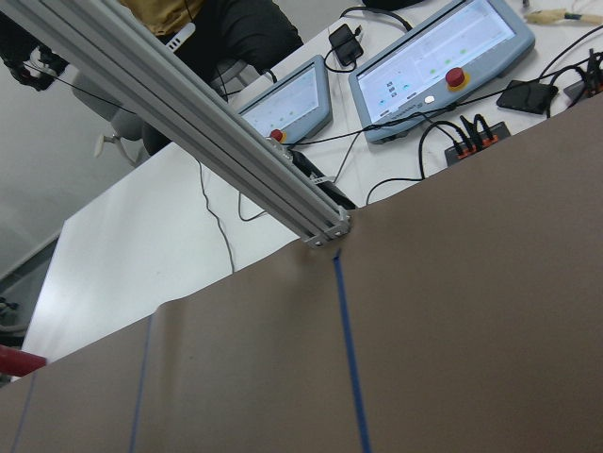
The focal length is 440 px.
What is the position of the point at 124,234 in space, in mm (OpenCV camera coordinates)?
(-513, 27, 1256)

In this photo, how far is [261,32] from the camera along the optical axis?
122.7 centimetres

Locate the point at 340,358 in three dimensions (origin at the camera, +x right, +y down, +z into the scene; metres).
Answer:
(0.044, 0.154, 0.504)

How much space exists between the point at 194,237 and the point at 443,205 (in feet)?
2.155

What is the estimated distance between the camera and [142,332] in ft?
2.544

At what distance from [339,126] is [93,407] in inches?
27.14

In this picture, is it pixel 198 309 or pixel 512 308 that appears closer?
pixel 512 308

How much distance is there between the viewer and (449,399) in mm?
410

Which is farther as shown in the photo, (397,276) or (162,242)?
(162,242)

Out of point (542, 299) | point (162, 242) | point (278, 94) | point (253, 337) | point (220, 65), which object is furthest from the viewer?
point (220, 65)

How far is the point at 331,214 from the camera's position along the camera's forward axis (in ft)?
1.824

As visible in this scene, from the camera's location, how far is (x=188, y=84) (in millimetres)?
398

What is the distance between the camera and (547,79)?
63.0 cm

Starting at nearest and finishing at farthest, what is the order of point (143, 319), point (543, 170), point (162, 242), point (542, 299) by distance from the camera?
1. point (542, 299)
2. point (543, 170)
3. point (143, 319)
4. point (162, 242)

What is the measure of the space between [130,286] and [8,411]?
365mm

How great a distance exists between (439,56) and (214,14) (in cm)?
86.6

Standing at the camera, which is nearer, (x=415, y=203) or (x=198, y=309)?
(x=415, y=203)

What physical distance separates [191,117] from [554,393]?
1.327 feet

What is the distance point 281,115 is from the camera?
3.225 ft

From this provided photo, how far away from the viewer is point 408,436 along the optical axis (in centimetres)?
41.8

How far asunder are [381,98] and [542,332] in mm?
528

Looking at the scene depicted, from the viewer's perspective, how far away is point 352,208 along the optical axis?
2.175 ft

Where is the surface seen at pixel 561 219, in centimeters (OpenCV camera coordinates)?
(25.3, -0.6, 42.7)
